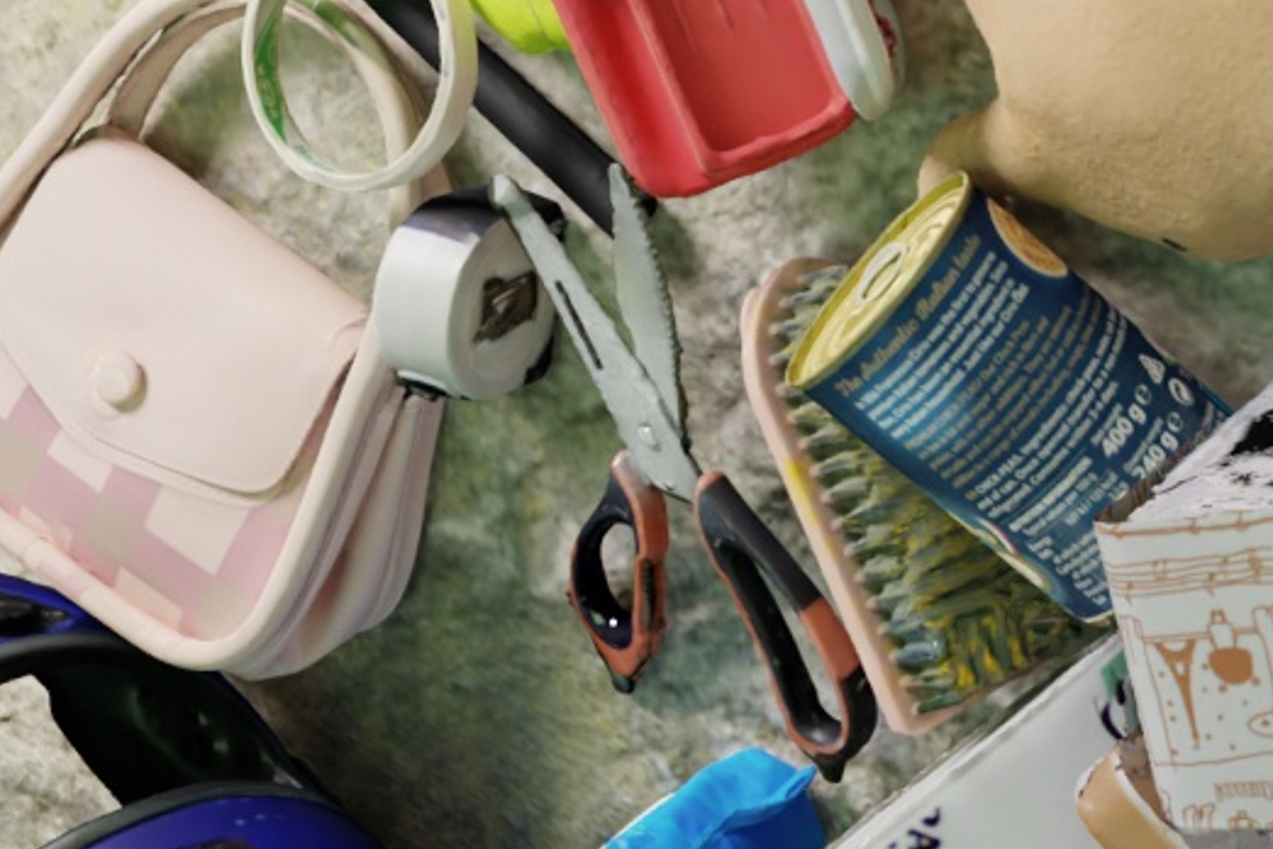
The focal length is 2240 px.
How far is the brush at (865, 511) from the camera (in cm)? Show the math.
Opposite edges: (747, 291), (1003, 685)
Real size across the view: about 14.3 cm
Apparent size = sqrt((1003 - 747)^2 + (685 - 291)^2) = 470 px
Depth = focal length * real size / apparent size = 2240 * 14.3 / 470 = 68.2 cm
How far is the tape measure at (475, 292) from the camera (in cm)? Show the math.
Opposite edges: (466, 189), (466, 399)
Real size across the view: about 6.9 cm
Apparent size = 399 - 189 = 210 px
Depth = focal length * real size / apparent size = 2240 * 6.9 / 210 = 73.6 cm
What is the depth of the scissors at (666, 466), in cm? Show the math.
Opposite edges: (542, 205), (811, 762)
Real size across the view: about 19.7 cm
Apparent size = sqrt((811 - 542)^2 + (762 - 205)^2) = 619 px
Depth = focal length * real size / apparent size = 2240 * 19.7 / 619 = 71.3 cm
